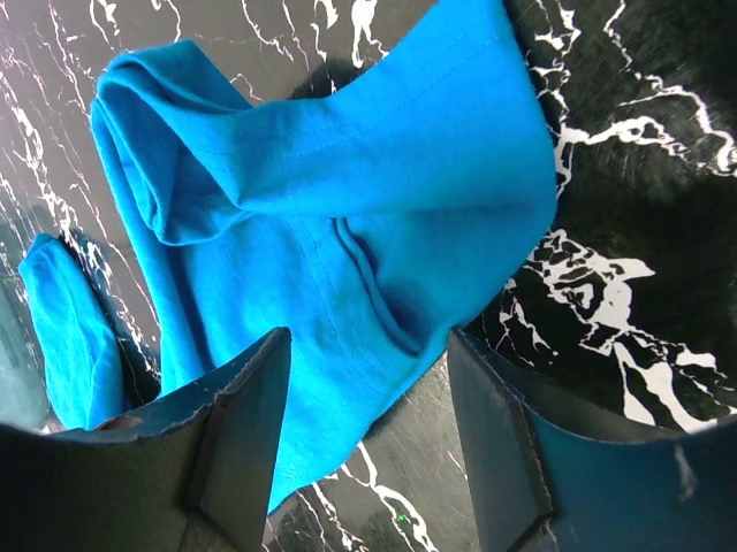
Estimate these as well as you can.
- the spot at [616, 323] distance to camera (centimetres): 12
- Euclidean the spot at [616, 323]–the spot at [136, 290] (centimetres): 31
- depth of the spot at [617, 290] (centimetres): 11
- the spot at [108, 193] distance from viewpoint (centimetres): 31
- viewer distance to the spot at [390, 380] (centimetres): 16
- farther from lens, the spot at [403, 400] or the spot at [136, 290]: spot at [136, 290]
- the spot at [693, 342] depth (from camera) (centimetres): 11
